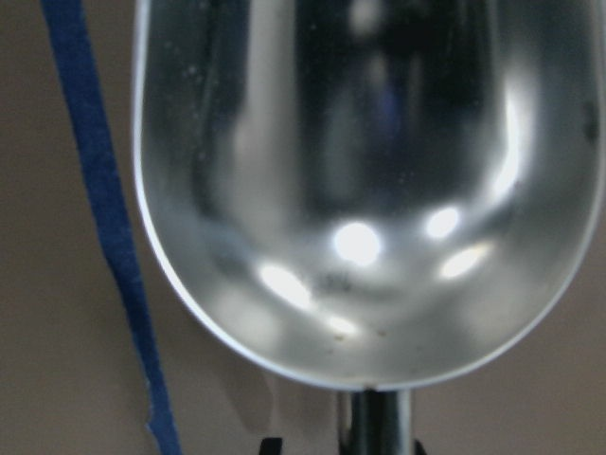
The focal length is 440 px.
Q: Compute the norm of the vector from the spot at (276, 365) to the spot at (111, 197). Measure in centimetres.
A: 6.9 centimetres
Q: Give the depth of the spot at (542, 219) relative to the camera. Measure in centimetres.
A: 12.0 centimetres
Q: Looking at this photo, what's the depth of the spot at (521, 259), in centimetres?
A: 11.9 centimetres
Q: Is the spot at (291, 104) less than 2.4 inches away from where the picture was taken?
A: nope
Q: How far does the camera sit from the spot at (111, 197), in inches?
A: 5.0 inches
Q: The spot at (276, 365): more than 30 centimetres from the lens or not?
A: nope
